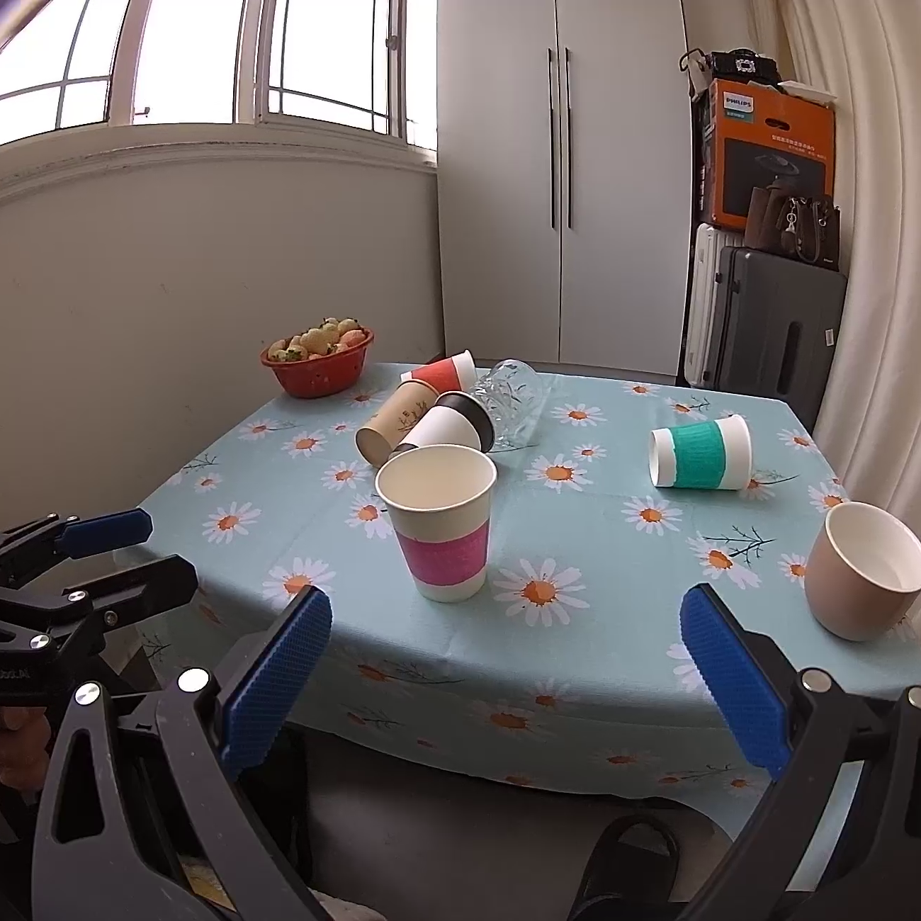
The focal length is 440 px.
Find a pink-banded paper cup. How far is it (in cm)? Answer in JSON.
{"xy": [441, 521], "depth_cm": 24.6}
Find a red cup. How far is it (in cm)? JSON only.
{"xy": [438, 370], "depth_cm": 52.3}
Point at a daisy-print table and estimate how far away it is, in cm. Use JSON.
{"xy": [606, 631], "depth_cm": 27.0}
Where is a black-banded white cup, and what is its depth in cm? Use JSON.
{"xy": [453, 426], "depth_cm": 39.7}
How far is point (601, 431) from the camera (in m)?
0.504
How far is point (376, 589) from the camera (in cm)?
30.5
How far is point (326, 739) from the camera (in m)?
0.563
